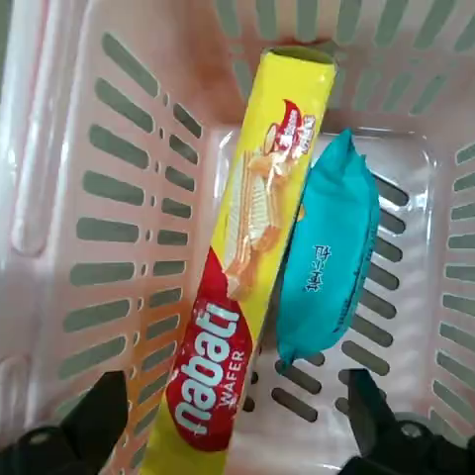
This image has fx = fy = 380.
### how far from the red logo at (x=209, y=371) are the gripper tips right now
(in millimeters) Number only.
13

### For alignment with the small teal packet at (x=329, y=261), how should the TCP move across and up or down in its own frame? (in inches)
right 1.7; up 1.5

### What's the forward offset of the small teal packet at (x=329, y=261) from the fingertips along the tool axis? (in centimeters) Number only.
5.1

